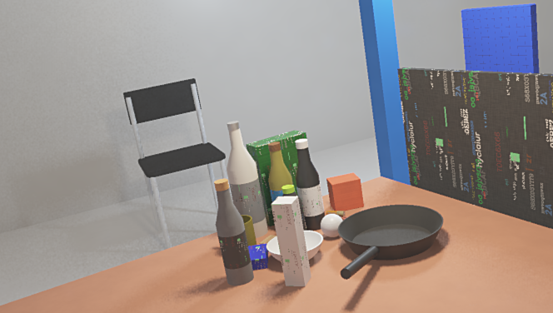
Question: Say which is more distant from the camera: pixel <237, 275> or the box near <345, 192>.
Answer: The box near <345, 192>

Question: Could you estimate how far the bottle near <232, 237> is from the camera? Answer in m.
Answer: Roughly 1.27 m

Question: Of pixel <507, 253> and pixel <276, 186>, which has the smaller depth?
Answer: Pixel <507, 253>

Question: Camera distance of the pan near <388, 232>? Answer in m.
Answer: Roughly 1.42 m

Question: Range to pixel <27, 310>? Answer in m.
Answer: Roughly 1.35 m

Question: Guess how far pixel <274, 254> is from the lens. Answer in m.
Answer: Roughly 1.33 m

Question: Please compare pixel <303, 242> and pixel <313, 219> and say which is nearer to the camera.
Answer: Pixel <303, 242>

